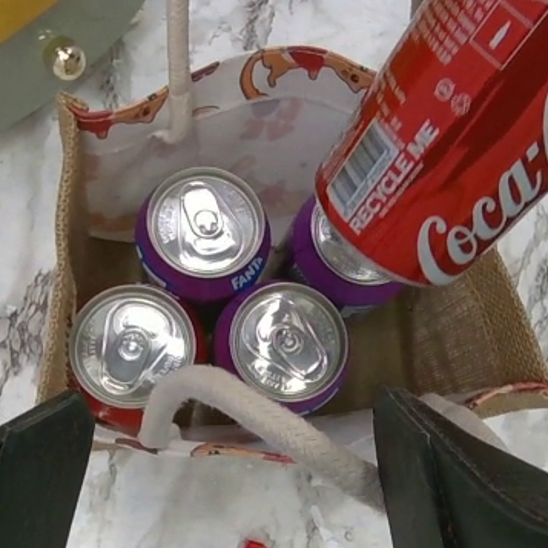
[INFO] the canvas bag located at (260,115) depth estimate (centimeters): 30.2
[INFO] tool tip to the red can located at (528,51) (centimeters): 11.0
[INFO] the purple beverage can located at (201,227) left/right from fingers (centimeters): left: 1.8
[INFO] the canvas bag left/right from fingers (centimeters): right: 0.9
[INFO] camera depth of the purple beverage can located at (201,227) (centimeters): 27.3
